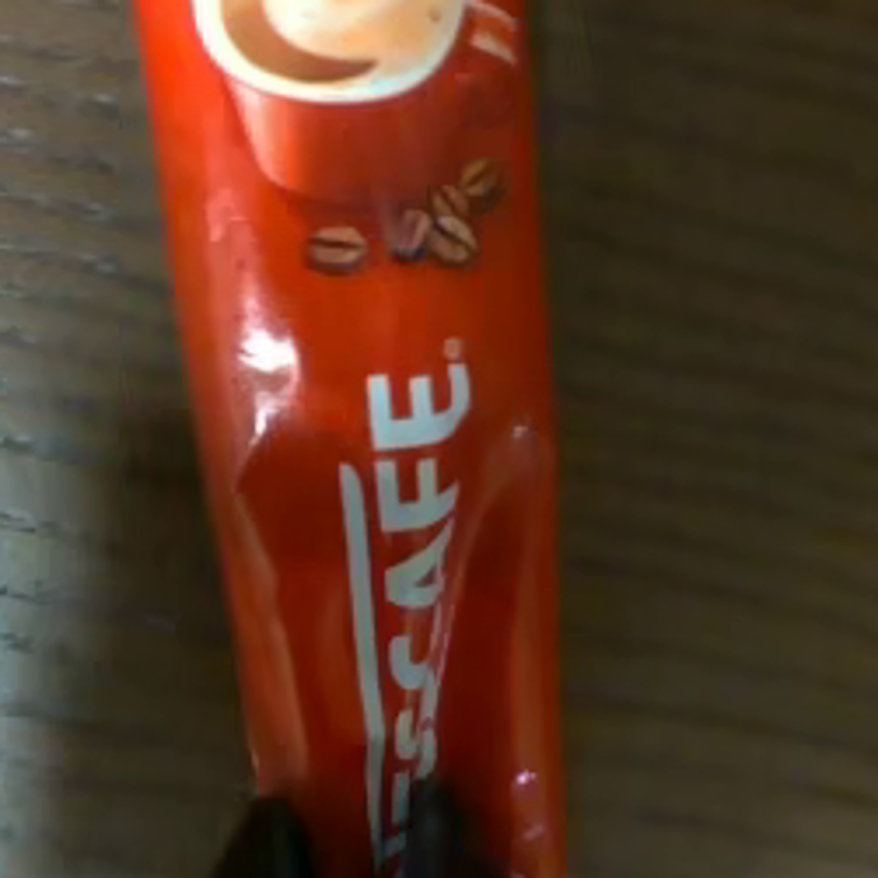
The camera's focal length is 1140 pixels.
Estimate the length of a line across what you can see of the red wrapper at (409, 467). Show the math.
True span ≈ 2.7 cm
Edge pixels: (206, 480), (552, 459)
Apparent span = √((552 - 206)² + (480 - 459)²) = 347 px
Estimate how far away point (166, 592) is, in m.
0.095
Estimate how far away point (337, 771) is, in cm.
8.6
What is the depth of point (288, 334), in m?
0.079
